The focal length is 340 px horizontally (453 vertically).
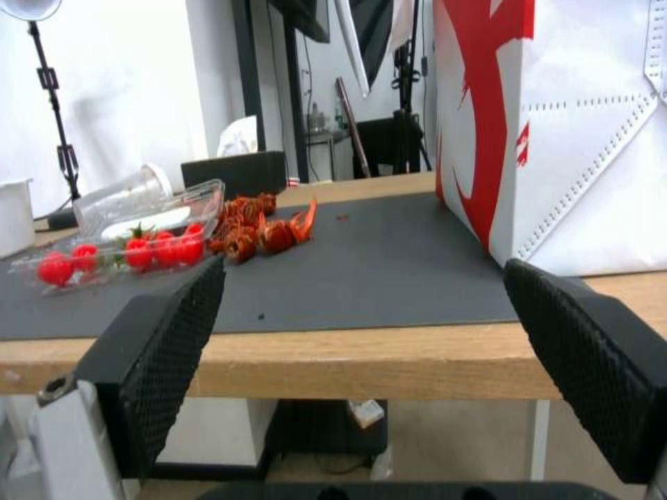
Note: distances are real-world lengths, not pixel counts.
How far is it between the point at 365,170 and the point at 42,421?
8.812 ft

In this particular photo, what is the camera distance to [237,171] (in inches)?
31.07

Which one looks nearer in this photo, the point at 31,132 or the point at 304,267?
the point at 304,267

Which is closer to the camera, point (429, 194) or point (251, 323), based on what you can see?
point (251, 323)

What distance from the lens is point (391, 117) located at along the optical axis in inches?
104.95

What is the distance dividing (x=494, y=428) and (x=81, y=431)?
141.3 centimetres

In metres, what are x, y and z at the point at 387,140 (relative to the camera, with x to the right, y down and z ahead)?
(0.393, -0.659, 2.666)

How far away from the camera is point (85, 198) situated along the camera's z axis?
0.592 meters

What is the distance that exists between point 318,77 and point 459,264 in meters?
2.704

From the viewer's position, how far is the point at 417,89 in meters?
2.530

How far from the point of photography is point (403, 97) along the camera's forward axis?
202.5 centimetres

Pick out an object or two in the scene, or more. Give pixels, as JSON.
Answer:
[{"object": "clear plastic clamshell box", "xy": [126, 239]}]

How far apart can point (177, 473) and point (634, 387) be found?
1.437 metres

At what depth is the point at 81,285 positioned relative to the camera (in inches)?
14.92

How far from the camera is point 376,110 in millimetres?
2800

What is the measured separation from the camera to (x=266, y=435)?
48.52 inches

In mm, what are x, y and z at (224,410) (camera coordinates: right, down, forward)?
(-382, 402, 1137)

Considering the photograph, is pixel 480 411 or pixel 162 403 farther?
pixel 480 411
